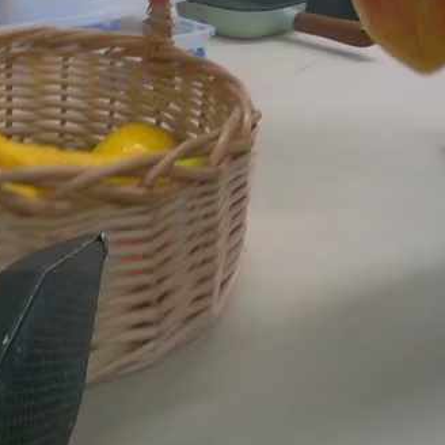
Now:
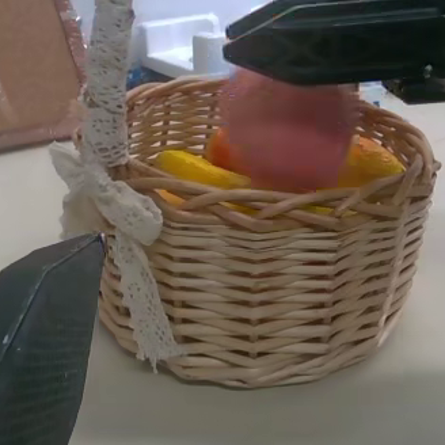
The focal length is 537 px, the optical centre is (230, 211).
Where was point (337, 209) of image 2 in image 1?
[146, 178]
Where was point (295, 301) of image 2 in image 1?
[113, 288]
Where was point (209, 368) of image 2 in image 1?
hidden
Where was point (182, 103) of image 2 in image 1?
out of view
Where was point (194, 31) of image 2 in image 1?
out of view
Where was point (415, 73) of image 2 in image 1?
moved
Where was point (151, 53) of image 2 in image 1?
out of view
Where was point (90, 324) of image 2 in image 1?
on the gripper
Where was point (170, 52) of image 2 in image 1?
out of view
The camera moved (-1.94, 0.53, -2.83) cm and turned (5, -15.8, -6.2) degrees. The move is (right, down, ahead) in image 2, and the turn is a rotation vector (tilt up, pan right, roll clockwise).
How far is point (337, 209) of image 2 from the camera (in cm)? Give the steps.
Match in image 1: (146, 178)
Lens distortion: small
With the camera's turn undone = (146, 178) rotated by (-5, 15.8, 6.2) degrees = (296, 224)
Disparity in x = 296 - 337 = -41 px
Pixels from centre = 296 - 230 = 66 px
Depth = (focal length · move right - pixels from centre · move ahead) / disparity = (537 · (-1.94) - 66 · (-2.83)) / (-41) = (-1041.78 - (-186.78)) / (-41) = -855 / (-41) = 20.9 cm
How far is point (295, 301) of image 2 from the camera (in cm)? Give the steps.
Match in image 1: (113, 288)
Lens distortion: small
With the camera's turn undone = (113, 288) rotated by (-5, 15.8, 6.2) degrees = (252, 329)
Disparity in x = 252 - 295 = -43 px
Pixels from centre = 252 - 230 = 22 px
Depth = (focal length · move right - pixels from centre · move ahead) / disparity = (537 · (-1.94) - 22 · (-2.83)) / (-43) = (-1041.78 - (-62.26)) / (-43) = -979.52 / (-43) = 22.8 cm
